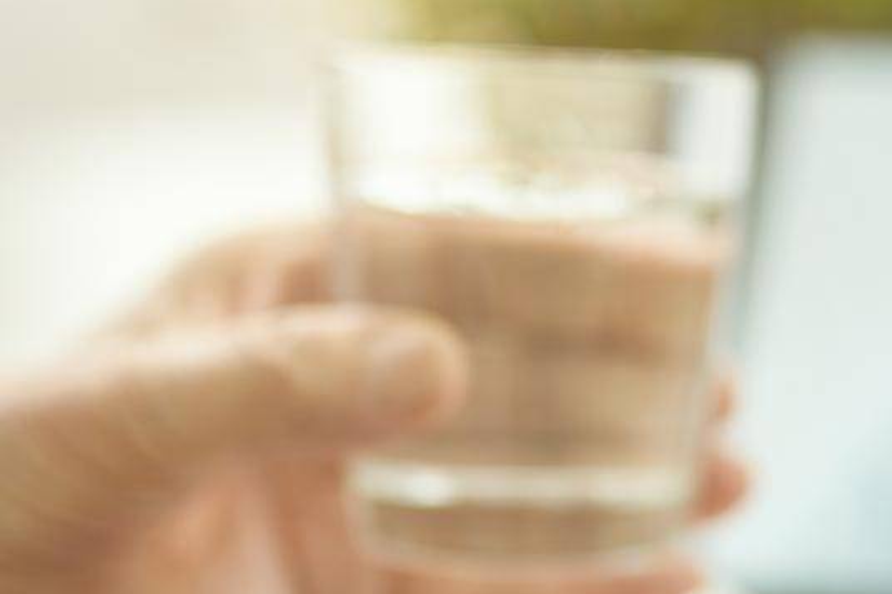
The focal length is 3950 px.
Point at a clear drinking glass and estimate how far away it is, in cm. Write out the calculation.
Pixel: (541, 283)
Edge pixels: (536, 49), (546, 566)
Apparent size = √((546 - 536)² + (566 - 49)²) = 517 px
Real size ≈ 10.6 cm
Distance from the camera = focal length × real size / apparent size = 3950 × 10.6 / 517 = 81.0 cm
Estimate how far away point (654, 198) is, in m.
0.816
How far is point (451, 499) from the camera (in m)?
0.820
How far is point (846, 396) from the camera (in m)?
1.045
